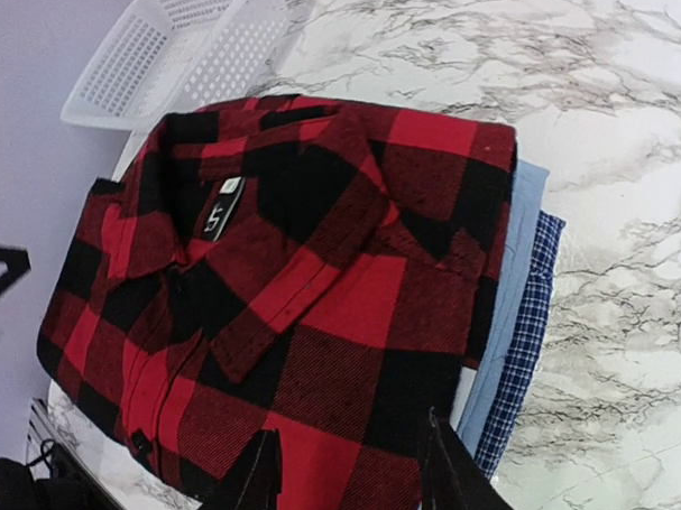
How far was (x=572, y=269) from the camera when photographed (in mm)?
226

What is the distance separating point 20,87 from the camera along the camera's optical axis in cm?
39.5

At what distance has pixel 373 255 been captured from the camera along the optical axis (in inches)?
6.47

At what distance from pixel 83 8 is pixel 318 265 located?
2.116 feet

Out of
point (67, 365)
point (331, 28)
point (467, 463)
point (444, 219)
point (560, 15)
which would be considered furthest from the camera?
point (331, 28)

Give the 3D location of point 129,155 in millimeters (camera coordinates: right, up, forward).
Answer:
(-315, 149, 507)

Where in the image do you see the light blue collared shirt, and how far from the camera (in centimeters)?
(509, 288), 18.0 centimeters

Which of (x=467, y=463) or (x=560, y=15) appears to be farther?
(x=560, y=15)

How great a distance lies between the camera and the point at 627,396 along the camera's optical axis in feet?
0.613

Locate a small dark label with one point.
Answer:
(222, 209)

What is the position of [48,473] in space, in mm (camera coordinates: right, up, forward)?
(-436, -330, 400)

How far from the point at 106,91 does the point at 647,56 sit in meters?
0.703

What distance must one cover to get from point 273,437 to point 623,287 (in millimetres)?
238

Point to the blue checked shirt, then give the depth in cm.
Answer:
(528, 344), 17.7 cm

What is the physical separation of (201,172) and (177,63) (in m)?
0.439

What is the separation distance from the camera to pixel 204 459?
14.3 centimetres

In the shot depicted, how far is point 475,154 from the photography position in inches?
6.43

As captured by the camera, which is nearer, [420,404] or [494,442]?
[420,404]

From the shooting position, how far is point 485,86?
292 millimetres

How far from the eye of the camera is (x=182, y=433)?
0.150 metres
